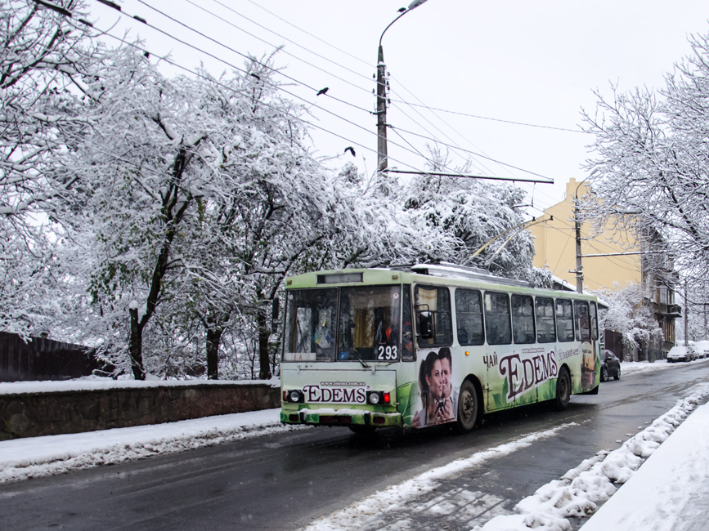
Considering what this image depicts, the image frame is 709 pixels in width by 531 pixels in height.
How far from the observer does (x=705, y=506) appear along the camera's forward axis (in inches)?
229

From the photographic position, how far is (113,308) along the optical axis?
18.4 m

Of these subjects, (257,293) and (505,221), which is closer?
(257,293)

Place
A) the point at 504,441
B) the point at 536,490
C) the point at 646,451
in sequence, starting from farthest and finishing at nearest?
the point at 504,441, the point at 646,451, the point at 536,490

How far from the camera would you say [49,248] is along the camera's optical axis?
13589 millimetres

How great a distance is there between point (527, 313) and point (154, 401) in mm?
7872

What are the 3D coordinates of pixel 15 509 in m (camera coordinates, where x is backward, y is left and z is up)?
(-6.70, 3.28, -2.36)

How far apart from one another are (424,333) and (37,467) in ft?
18.3

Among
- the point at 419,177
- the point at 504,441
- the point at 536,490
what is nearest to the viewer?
the point at 536,490

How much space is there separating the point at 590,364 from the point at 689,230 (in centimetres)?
445

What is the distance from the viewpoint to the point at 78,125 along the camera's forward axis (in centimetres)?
1201

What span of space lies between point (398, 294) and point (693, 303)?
16.3 meters

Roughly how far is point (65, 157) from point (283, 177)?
4773mm

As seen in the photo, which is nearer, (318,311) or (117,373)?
(318,311)

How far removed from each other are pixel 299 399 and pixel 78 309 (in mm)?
11729

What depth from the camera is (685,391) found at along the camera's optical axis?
21365mm

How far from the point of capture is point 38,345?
652 inches

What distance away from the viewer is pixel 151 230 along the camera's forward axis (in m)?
13.6

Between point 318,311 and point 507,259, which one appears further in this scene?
point 507,259

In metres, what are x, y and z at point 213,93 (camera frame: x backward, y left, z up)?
(-16.24, 3.34, 4.06)

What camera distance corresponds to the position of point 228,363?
70.9 ft

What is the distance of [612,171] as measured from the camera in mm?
18550

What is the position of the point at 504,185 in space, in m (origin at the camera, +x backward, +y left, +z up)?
(-30.52, -6.72, 3.62)
